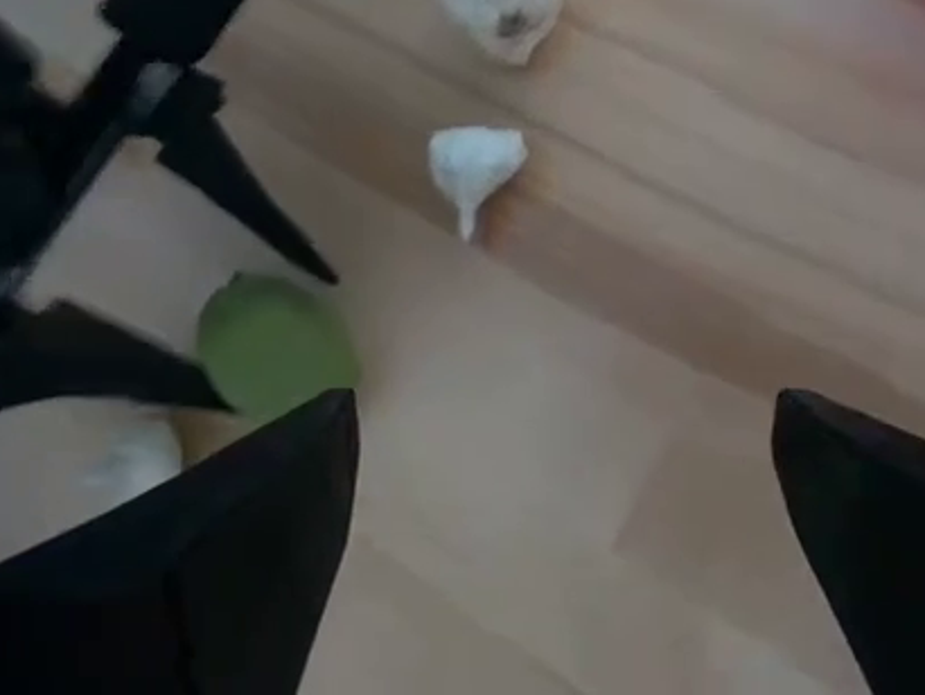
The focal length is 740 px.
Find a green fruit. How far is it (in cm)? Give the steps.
Position in the image: (276, 346)
Edge pixels: (205, 368), (337, 314)
Apparent span = sqrt((337 - 205)^2 + (368 - 314)^2) = 143 px
True span ≈ 4.8 cm
Depth = focal length * true span / apparent span = 740 * 4.8 / 143 = 24.8 cm
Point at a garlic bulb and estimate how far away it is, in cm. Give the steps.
Position in the image: (477, 154)
Edge pixels: (431, 143), (496, 188)
Apparent span = sqrt((496 - 431)^2 + (188 - 143)^2) = 79 px
True span ≈ 2.6 cm
Depth = focal length * true span / apparent span = 740 * 2.6 / 79 = 24.4 cm
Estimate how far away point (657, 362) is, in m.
0.25
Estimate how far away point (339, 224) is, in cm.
28.1
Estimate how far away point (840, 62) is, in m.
0.24
